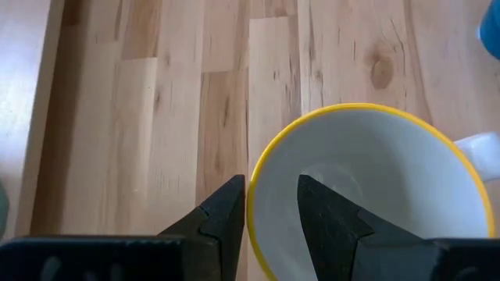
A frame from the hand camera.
> Q: lateral offset of the yellow-rimmed mug from the end effector's fingertips. I need it in meters. Digits only. Use signs: + is right.
0.041
> Tell me how much farther the gripper must advance to line up with the yellow-rimmed mug. I need it in meters. Digits only.
0.006
